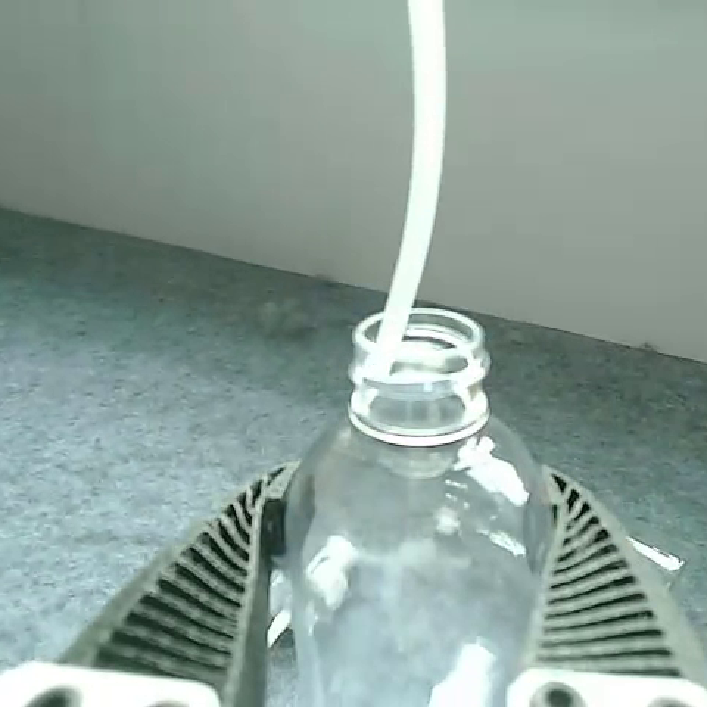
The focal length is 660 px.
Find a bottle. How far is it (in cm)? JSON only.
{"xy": [421, 511], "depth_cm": 10.8}
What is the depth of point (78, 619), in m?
0.251
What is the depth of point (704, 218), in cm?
40.9
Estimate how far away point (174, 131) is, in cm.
53.4
